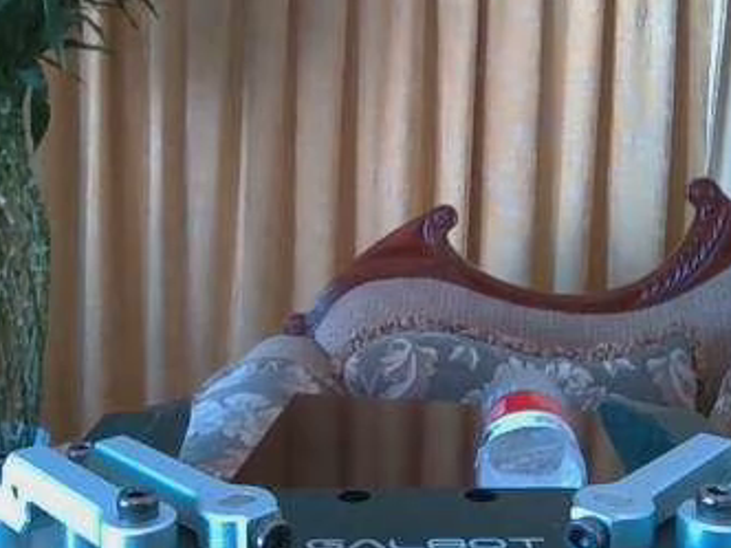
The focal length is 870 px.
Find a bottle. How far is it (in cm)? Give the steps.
Pixel: (529, 450)
Edges: (483, 430), (573, 430)
Span in pixels = 573 - 483 = 90 px
Physical span ≈ 5.7 cm
Depth = focal length × physical span / span in pixels = 870 × 5.7 / 90 = 55.1 cm
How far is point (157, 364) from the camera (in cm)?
257.3
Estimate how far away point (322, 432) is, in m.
0.678
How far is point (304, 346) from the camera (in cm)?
183.7
